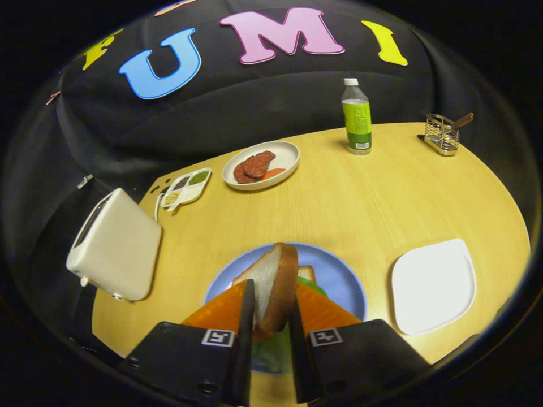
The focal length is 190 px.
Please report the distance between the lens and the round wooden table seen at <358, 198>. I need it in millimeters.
311 mm from the camera.

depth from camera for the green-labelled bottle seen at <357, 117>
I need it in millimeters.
Roughly 332 mm from the viewpoint.

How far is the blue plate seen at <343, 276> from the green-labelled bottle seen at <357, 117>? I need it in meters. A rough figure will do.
approx 0.36 m

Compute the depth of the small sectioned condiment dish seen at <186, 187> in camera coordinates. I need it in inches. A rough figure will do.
20 in or so.

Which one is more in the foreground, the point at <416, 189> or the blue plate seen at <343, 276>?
Looks like the blue plate seen at <343, 276>.

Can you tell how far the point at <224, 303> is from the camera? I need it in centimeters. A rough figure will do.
Its depth is about 10 cm.

